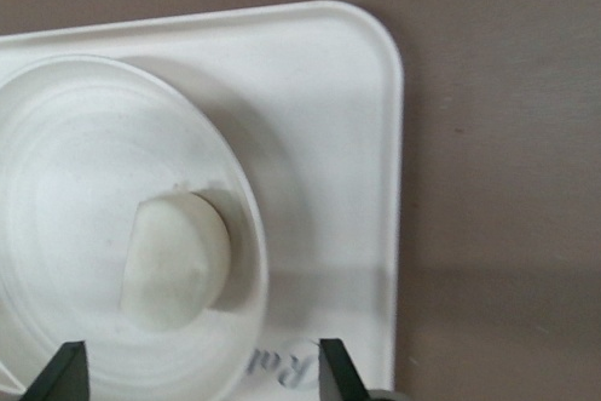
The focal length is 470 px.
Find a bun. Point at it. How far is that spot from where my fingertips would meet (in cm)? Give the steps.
Where the fingertips would meet: pixel (203, 354), depth: about 16.4 cm
Bun: pixel (173, 261), depth: about 22.1 cm
Forward = object depth - fingertip depth = 22.1 - 16.4 = 5.7 cm
Right of the fingertips: about -1.8 cm
Down from the fingertips: about -2.3 cm
Total distance = sqrt(forward^2 + right^2 + down^2) = sqrt(5.7^2 + (-1.8)^2 + (-2.3)^2) = 6.4 cm
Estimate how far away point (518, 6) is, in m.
0.181
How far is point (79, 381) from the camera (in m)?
0.145
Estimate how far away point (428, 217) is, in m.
0.205
